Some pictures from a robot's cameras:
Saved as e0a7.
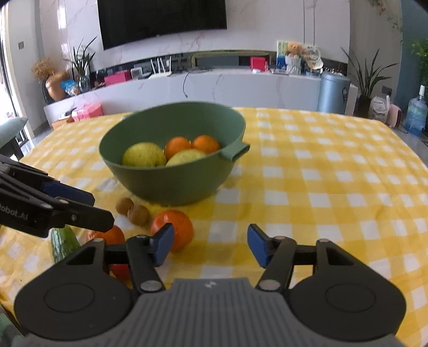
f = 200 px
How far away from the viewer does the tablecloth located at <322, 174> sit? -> About 28.3cm from the camera.
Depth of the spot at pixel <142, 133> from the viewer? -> Roughly 31.7cm.
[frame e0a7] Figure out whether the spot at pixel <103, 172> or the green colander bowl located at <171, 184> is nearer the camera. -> The green colander bowl located at <171, 184> is closest.
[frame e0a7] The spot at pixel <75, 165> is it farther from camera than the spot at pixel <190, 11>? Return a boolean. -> false
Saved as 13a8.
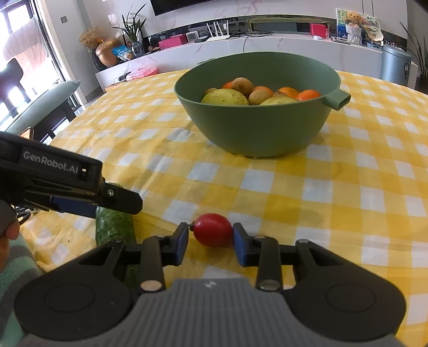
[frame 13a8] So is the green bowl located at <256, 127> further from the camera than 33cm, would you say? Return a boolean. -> false
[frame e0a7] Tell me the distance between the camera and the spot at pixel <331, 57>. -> It's about 143.2cm away.
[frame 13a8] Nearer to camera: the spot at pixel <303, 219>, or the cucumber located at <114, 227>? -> Pretty sure it's the cucumber located at <114, 227>.
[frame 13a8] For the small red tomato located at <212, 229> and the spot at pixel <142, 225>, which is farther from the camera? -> The spot at pixel <142, 225>.
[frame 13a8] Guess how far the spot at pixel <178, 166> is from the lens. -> That's 23.9cm.
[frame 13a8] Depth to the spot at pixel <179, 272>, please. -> 14.9cm or so.
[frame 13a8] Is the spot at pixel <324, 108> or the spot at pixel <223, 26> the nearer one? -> Closer: the spot at pixel <324, 108>
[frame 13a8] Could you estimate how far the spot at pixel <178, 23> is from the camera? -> Approximately 156.0cm.
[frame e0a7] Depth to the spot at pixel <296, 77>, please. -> Looks like 141.8cm.
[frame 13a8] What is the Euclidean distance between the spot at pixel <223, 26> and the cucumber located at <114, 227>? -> Straight line: 190.3cm.
